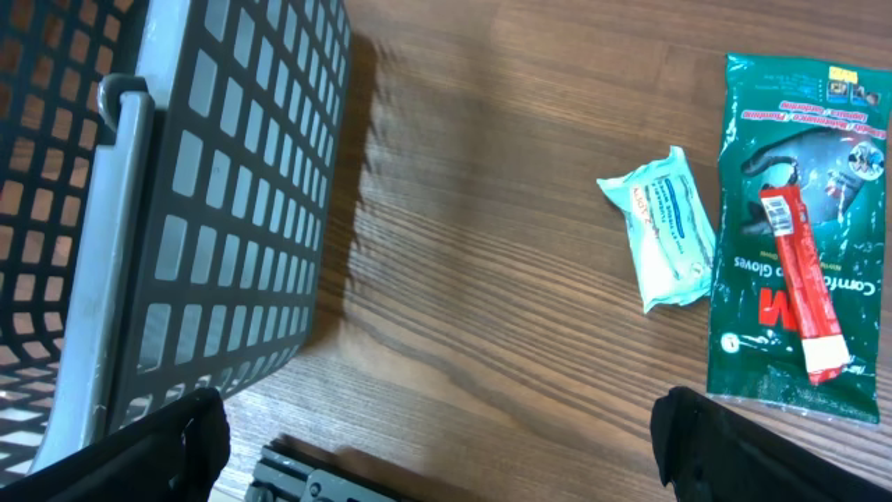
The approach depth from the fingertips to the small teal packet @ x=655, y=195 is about 275 millimetres.
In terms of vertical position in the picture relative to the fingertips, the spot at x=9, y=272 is further up.
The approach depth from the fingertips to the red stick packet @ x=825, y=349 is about 206 millimetres.
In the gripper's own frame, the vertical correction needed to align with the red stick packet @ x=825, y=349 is 146 millimetres down.
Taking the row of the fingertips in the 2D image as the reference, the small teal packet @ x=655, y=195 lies above it.
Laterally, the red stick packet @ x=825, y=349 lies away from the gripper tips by 291 millimetres to the right.
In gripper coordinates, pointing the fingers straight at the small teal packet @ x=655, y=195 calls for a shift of 168 millimetres to the right and 47 millimetres down.
